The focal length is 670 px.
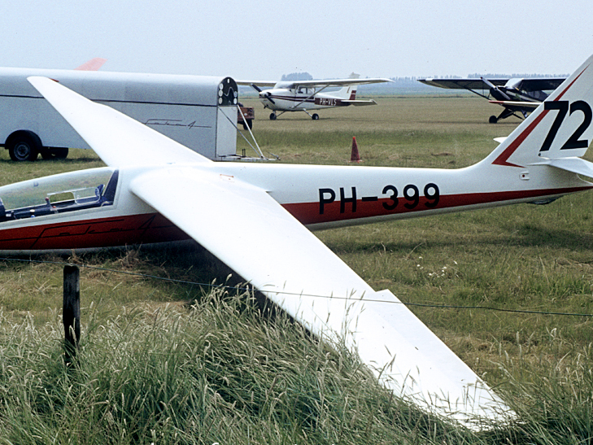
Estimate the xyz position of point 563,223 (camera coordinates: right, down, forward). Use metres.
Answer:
(4.75, 0.02, 12.02)

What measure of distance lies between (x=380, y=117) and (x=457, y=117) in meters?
6.94

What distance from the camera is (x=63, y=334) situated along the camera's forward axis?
4.85 m

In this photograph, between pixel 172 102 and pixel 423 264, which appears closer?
pixel 423 264

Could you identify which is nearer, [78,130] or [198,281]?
[198,281]

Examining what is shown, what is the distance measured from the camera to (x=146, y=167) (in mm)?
9176

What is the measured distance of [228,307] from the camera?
16.1 ft

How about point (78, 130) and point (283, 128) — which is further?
point (283, 128)

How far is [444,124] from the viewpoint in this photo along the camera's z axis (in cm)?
4670

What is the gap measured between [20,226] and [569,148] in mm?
8306

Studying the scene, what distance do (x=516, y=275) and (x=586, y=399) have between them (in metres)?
4.91

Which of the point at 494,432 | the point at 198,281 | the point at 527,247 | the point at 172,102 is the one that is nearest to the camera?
the point at 494,432

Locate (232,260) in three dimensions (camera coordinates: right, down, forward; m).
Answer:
(-0.59, 0.35, 6.14)

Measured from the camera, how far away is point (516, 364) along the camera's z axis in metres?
5.46

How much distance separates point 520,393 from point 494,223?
27.6 feet

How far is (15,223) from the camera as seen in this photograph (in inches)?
326

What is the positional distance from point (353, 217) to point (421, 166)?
10408 millimetres

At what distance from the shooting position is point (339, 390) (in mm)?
3968

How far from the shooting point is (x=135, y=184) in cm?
875

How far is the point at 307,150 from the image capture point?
24811mm

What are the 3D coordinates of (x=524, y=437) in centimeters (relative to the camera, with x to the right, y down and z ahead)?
(126, 118, 369)

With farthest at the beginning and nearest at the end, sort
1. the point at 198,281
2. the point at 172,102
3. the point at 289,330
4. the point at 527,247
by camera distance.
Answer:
the point at 172,102 > the point at 527,247 > the point at 198,281 > the point at 289,330

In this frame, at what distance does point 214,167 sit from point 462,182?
12.3ft
